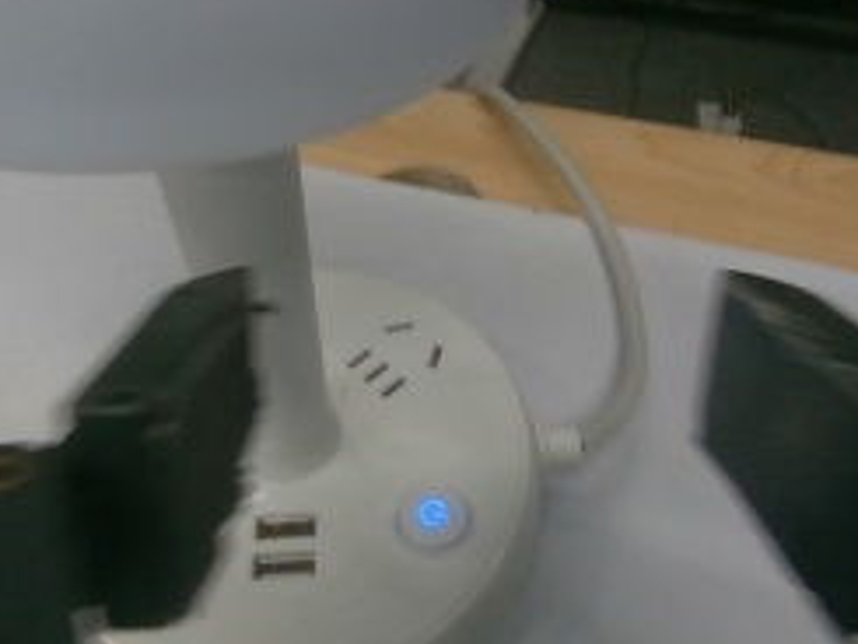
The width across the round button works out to 1.5 cm.
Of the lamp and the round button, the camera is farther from the round button.
